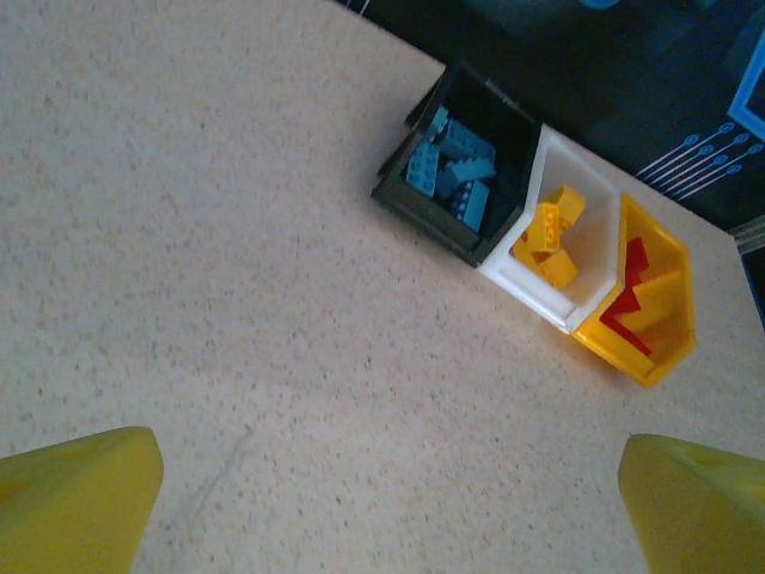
How far apart sideways are the gripper tips and the blue lego seen at (423,162), and in what direction, in centimeters? Use signs: + is right.
Answer:
+3.2
Tell me the along-axis distance from the gripper's tips to the blue lego seen at (423,162). Report lengths in centimeters.
Answer:
39.8
